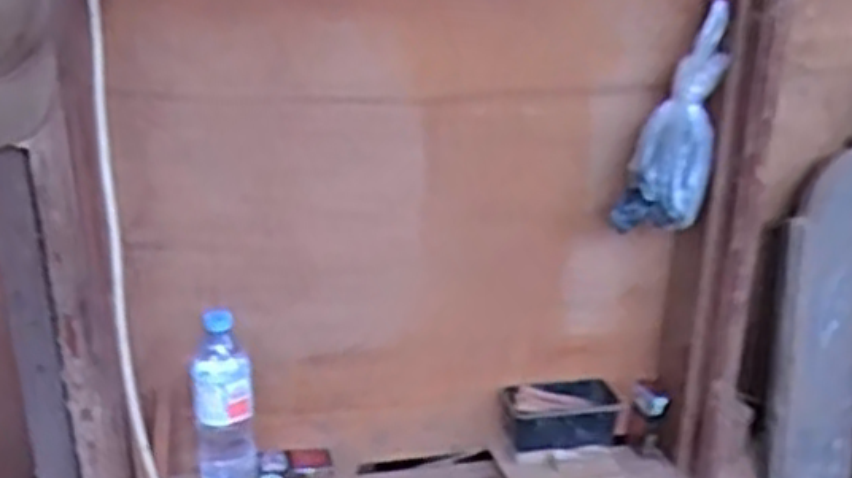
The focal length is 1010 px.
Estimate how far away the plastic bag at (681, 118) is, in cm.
112.2
